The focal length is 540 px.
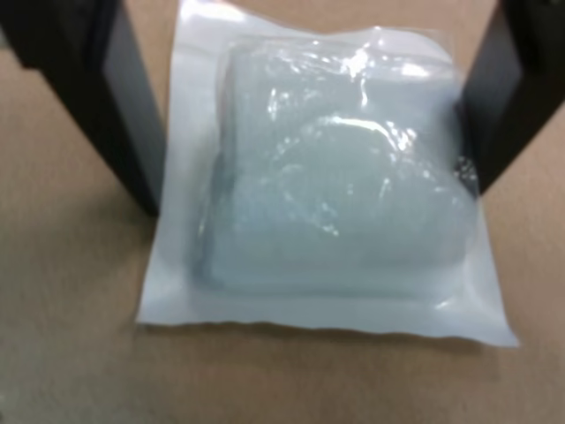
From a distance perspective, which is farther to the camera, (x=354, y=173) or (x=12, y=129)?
(x=12, y=129)

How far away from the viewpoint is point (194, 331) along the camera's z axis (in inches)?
4.28

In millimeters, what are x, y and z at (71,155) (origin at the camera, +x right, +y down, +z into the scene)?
(-49, -13, 125)

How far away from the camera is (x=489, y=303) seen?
11.9 cm

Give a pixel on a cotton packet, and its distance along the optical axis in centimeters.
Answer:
(327, 185), 9.7 centimeters

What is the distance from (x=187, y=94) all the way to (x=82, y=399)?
7.3 cm

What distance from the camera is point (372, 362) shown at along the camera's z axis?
111 millimetres

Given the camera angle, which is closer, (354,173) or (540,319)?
(354,173)

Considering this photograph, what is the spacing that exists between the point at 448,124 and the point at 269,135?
0.035m

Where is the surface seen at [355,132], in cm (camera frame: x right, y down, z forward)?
(1.3, -1.5, 10.1)

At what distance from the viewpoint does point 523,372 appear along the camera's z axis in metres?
0.114

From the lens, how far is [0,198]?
0.117m

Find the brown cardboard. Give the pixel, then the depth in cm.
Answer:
[79, 353], 10.4 cm

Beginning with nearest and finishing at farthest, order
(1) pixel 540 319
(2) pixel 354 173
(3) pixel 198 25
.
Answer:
(2) pixel 354 173, (1) pixel 540 319, (3) pixel 198 25

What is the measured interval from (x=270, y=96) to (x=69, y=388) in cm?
6.6

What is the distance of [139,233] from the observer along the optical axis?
0.118 meters

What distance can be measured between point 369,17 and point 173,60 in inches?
2.39

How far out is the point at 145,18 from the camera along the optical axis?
149 millimetres

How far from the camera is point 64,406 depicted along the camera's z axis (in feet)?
0.325
